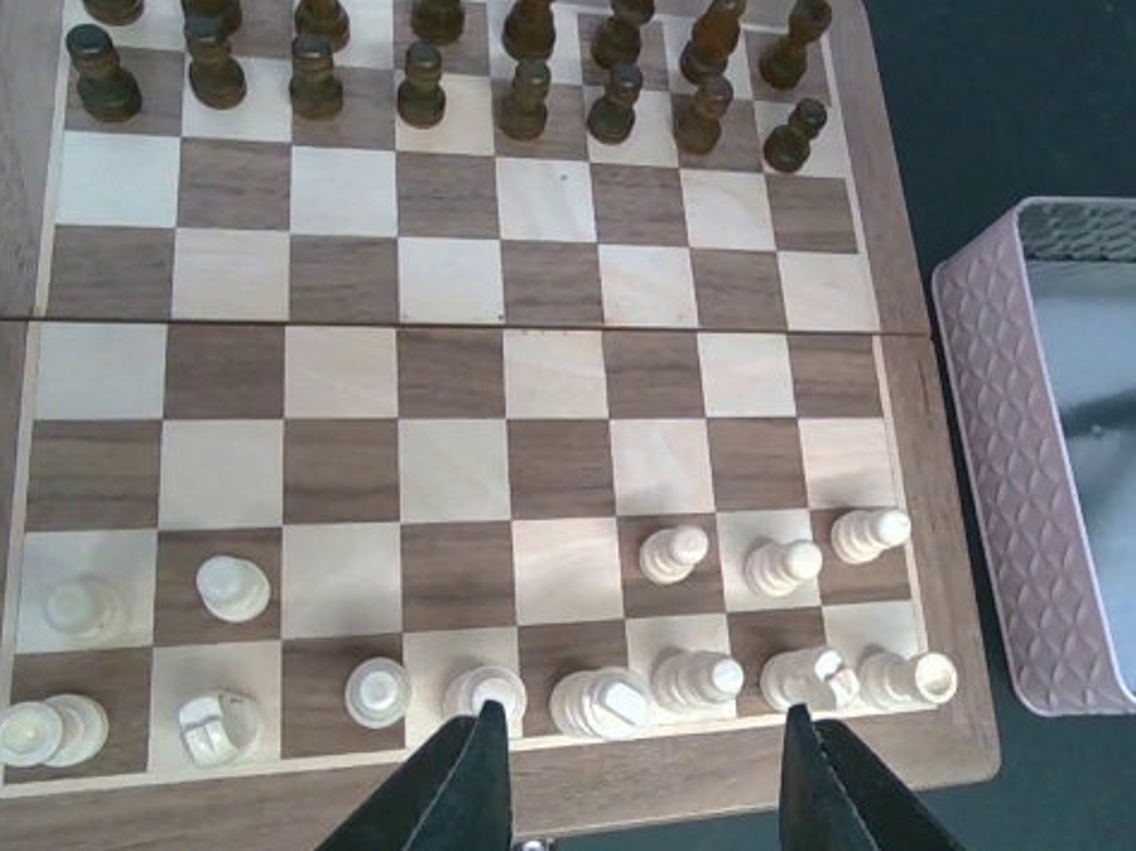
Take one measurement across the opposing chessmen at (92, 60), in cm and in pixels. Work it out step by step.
Real size: about 2.7 cm
Endpoints: (76, 27), (123, 121)
Size in the image = sqrt((123 - 76)^2 + (121 - 27)^2) = 105 px
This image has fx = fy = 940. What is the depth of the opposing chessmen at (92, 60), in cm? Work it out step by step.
Depth = focal length * real size / size in the image = 940 * 2.7 / 105 = 24.2 cm
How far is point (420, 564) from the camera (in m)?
0.26
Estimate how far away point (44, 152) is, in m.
0.26
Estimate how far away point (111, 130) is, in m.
0.27
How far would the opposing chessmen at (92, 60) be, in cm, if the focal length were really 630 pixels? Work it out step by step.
Depth = focal length * real size / size in the image = 630 * 2.7 / 105 = 16.2 cm
